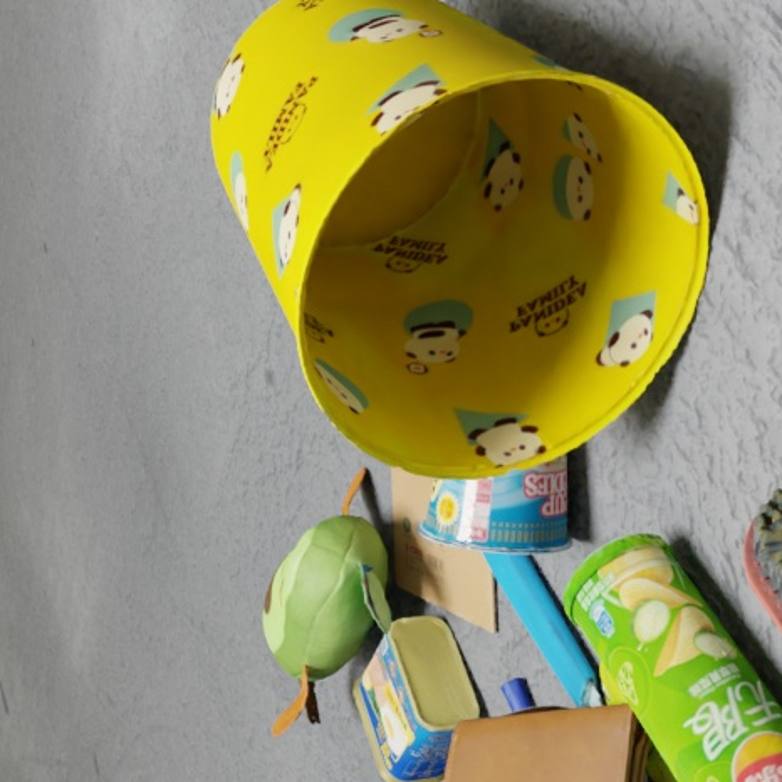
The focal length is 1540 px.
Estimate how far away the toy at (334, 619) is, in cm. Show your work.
Edges: (365, 468), (272, 733)
Physical span ≈ 21.9 cm
Span in the image = √((365 - 272)² + (733 - 468)²) = 281 px
Depth = focal length × physical span / span in the image = 1540 × 21.9 / 281 = 120.0 cm
